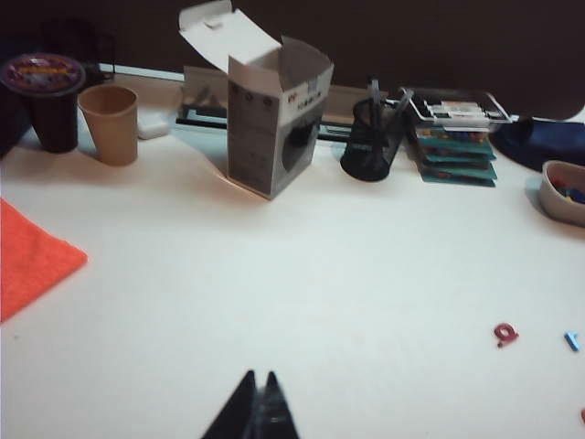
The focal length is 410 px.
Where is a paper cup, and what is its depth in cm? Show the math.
Pixel: (111, 123)
Edge pixels: (107, 84), (107, 165)
Span in pixels = 165 - 84 = 81 px
Actual span ~ 11.1 cm
Depth = focal length * actual span / span in pixels = 410 * 11.1 / 81 = 56.2 cm
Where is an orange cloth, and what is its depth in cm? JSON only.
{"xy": [32, 261], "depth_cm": 46.5}
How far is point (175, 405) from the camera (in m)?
0.39
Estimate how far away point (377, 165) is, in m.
0.66
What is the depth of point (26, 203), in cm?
53.2
